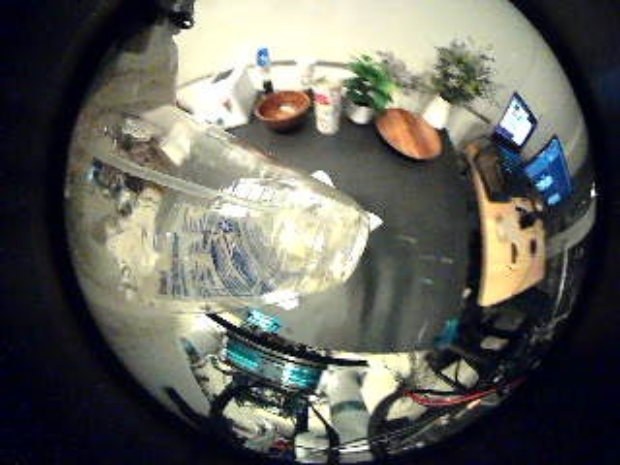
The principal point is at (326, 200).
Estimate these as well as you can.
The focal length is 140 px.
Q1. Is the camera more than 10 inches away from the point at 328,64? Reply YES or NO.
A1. YES.

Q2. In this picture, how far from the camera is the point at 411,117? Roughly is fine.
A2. Roughly 50 centimetres.

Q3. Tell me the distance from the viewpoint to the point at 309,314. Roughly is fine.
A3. That's 28 centimetres.

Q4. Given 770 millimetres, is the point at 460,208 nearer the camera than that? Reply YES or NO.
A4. YES.

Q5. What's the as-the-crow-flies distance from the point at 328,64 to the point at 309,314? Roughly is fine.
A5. The distance is about 89 centimetres.

